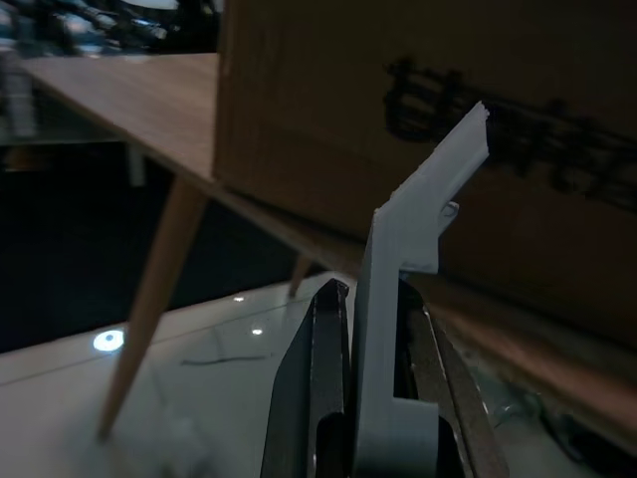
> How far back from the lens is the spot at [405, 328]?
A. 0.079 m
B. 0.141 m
A
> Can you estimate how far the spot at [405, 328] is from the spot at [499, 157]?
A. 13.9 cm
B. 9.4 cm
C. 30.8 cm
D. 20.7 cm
D
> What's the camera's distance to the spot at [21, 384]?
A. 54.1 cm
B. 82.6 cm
B
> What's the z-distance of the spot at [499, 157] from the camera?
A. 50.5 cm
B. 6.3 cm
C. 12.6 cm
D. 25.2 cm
D
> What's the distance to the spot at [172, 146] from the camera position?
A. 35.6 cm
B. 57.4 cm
A
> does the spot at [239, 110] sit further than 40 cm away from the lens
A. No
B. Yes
A
